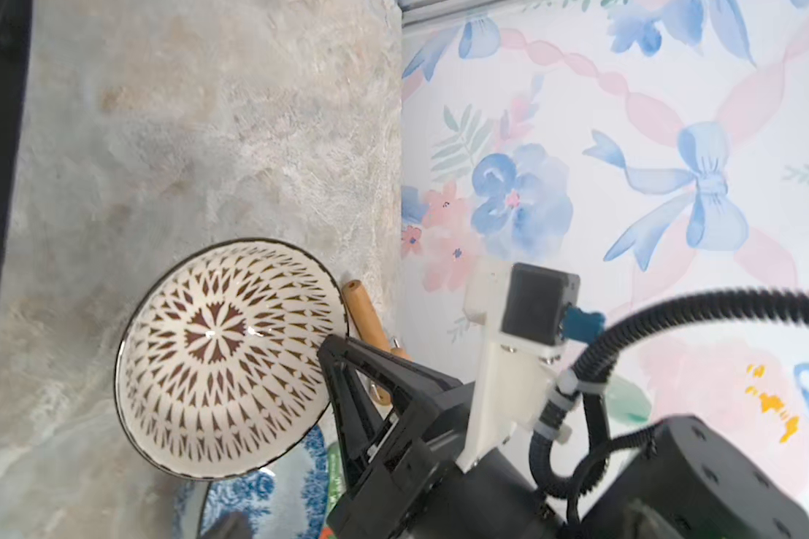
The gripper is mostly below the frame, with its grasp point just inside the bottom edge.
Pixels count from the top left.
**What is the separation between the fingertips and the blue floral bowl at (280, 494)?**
303 millimeters.

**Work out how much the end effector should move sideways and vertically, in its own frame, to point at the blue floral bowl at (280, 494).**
116 millimeters to the left; 216 millimeters down.

